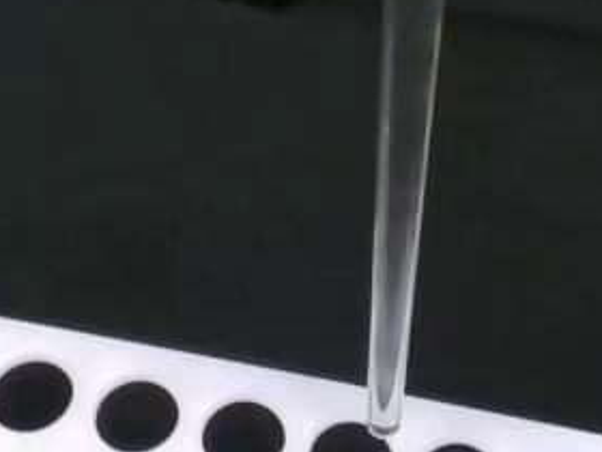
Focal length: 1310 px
| depth of the spot at x=575, y=22 | 56.3 cm |
| the spot at x=325, y=110 range from camera | 52.9 cm |
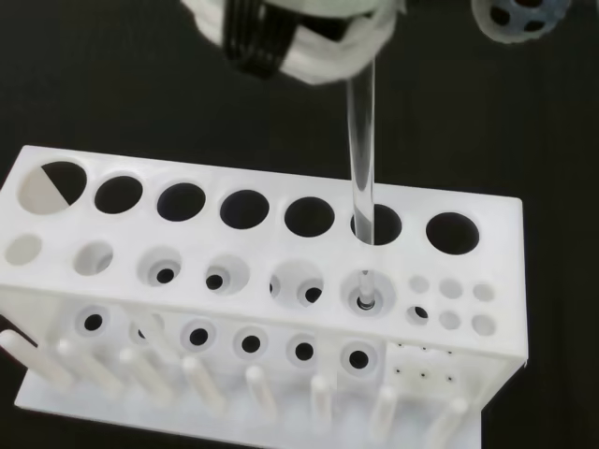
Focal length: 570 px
| depth of the spot at x=388, y=146 | 37.0 cm |
| the spot at x=304, y=260 range from camera | 23.2 cm |
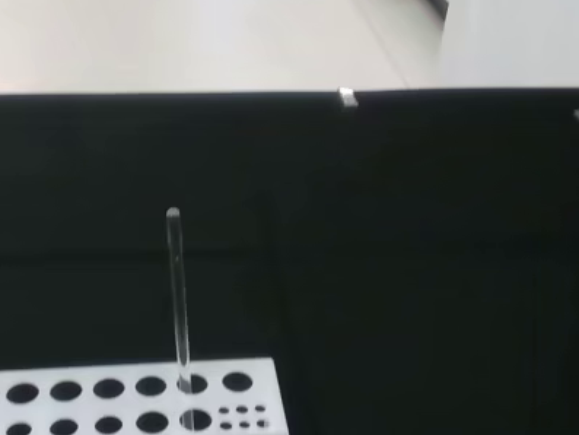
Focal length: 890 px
| depth of the black cloth seen at x=464, y=307 | 83.8 cm |
| the spot at x=101, y=47 range from camera | 268.1 cm |
